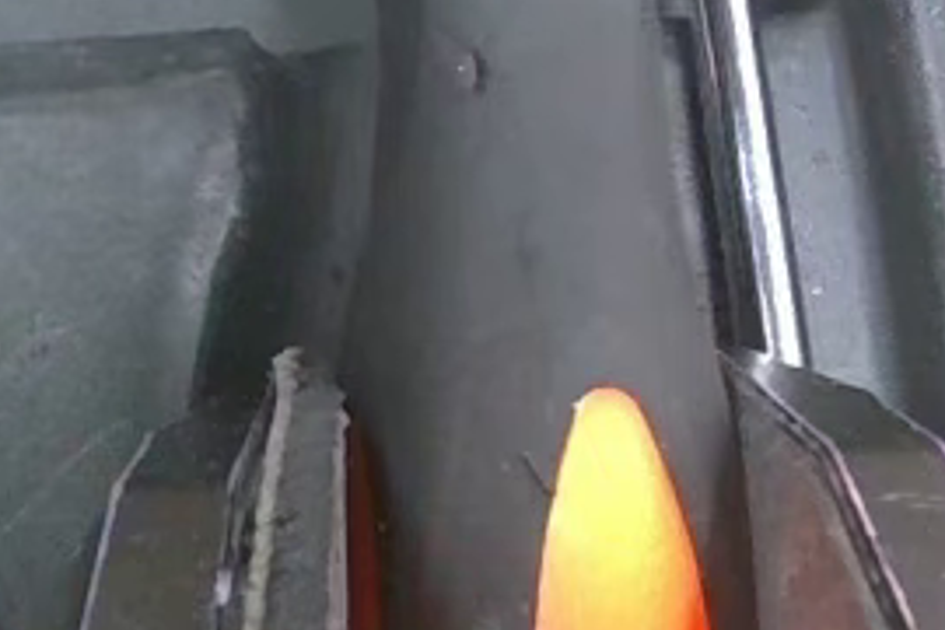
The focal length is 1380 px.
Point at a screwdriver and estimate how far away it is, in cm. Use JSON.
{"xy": [537, 393], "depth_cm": 8.0}
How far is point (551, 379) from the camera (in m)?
0.080
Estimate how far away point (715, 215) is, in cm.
10.7
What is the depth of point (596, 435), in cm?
8.0
